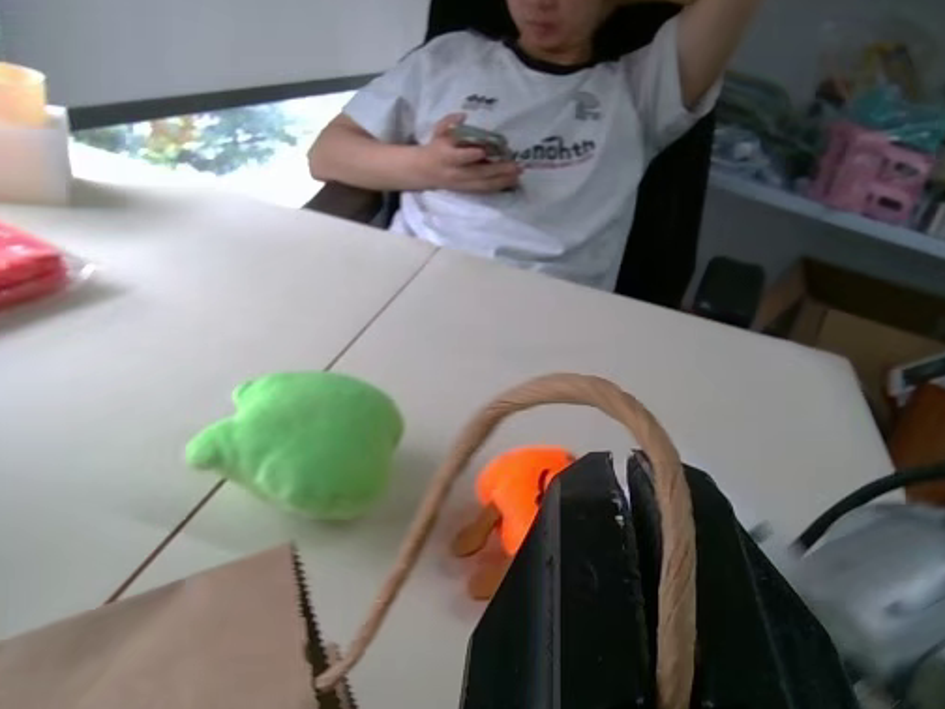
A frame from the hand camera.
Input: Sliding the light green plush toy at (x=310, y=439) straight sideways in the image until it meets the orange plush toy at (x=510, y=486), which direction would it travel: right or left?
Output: right
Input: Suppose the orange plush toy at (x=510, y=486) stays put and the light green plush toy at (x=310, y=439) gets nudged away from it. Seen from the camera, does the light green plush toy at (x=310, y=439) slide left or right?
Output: left
